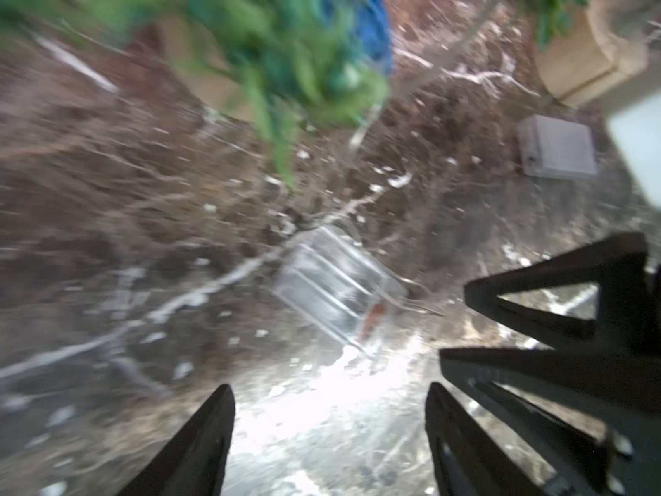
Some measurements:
In this picture, how far from the camera is the surface at <11, 211>? Report lengths in cm. Number only.
13.8
For this image, determine the depth of the surface at <627, 474>. Report lengths in cm. Number only.
9.2
Estimate depth: the surface at <351, 315>. Report lengths in cm. Number only.
19.2
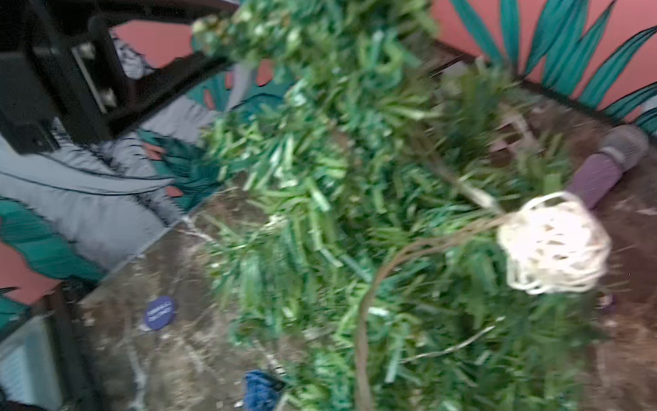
In this picture, how far from the camera is the surface at <87, 24>? Report lengths in cm. Number only.
14.8
For this image, determine the depth of the surface at <642, 38>. Report lengths in cm. Number only.
42.9
Estimate depth: the surface at <503, 51>. Report lengths in cm. Number only.
62.8
